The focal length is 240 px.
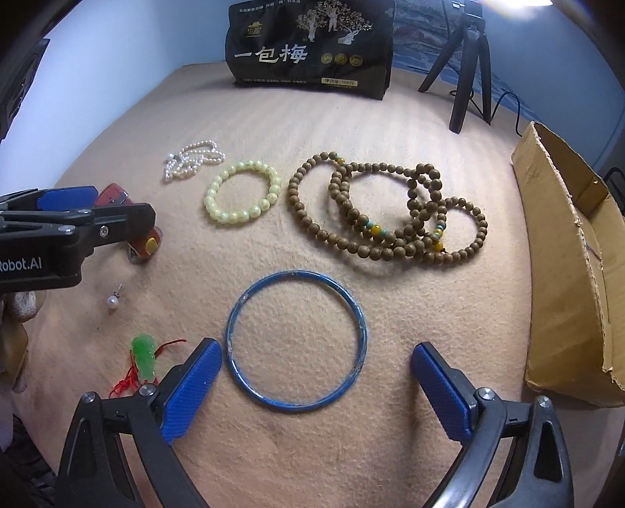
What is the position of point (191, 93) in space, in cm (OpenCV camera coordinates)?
(-20.6, -30.1, 28.3)

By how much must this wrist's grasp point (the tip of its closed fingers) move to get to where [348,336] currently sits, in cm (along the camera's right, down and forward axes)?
(1.6, -0.5, -1.5)

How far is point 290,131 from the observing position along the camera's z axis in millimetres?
198

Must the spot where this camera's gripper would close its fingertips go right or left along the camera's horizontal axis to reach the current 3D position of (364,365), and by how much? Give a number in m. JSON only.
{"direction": "right", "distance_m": 0.023}

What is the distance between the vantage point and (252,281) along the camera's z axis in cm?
12.9

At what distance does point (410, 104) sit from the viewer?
239mm

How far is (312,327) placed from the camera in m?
0.117

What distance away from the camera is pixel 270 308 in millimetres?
122

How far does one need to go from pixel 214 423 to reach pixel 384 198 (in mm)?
170

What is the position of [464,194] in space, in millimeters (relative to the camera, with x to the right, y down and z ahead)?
(120, -62, 159)

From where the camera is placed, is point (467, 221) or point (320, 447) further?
point (467, 221)

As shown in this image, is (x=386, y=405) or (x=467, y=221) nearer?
(x=386, y=405)

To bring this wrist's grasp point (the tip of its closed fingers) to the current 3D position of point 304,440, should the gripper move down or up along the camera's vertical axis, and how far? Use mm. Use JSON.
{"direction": "down", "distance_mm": 42}

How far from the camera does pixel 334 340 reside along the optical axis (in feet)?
0.372

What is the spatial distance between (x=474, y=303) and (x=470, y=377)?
4.4cm

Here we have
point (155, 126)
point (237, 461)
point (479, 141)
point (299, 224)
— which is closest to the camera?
point (237, 461)

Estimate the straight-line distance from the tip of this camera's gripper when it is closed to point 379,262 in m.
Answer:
0.055

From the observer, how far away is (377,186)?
160 millimetres

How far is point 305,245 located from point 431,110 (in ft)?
0.895

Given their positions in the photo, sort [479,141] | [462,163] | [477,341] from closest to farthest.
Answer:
[477,341] → [462,163] → [479,141]

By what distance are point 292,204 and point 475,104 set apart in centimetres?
41.4

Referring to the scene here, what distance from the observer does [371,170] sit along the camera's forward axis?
167mm

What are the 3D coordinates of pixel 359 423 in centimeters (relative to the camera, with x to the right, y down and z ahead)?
(2.1, 7.0, 9.5)

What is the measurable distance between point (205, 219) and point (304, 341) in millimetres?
106

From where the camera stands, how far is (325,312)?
0.394 ft

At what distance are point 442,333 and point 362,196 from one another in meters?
0.101

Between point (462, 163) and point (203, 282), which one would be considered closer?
point (203, 282)
